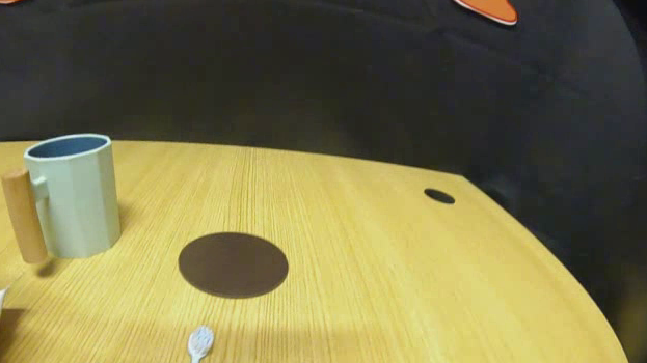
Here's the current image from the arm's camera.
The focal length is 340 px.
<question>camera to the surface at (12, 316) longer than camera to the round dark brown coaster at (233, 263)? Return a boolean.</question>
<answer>False</answer>
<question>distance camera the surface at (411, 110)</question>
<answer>55.4 cm</answer>
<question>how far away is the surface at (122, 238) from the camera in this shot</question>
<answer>24.8 cm</answer>
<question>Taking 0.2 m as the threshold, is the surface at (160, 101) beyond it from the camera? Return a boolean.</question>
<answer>True</answer>
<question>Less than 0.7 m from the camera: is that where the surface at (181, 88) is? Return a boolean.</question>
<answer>True</answer>
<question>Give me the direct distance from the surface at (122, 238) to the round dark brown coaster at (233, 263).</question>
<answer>10.7 cm</answer>
